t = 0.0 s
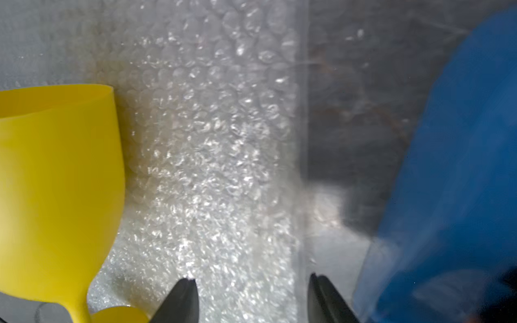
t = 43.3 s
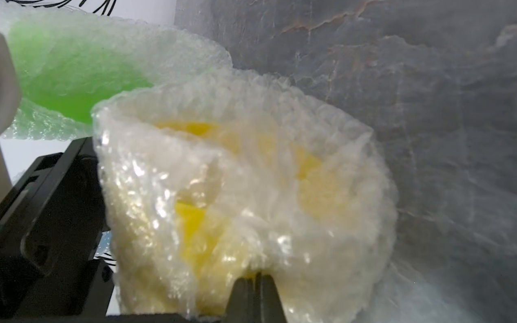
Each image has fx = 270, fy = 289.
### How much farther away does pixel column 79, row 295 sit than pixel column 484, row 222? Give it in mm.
Around 54mm

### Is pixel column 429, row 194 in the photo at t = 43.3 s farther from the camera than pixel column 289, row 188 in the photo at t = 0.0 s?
No

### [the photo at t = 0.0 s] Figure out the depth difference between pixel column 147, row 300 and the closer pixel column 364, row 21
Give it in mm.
Around 125mm

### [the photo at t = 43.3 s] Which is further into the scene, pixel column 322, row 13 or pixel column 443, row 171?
Pixel column 322, row 13

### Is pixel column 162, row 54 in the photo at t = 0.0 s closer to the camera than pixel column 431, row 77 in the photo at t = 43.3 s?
No

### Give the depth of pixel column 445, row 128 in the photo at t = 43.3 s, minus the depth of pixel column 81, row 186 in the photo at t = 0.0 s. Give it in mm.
-33mm

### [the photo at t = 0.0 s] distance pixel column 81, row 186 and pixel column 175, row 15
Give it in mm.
Around 85mm

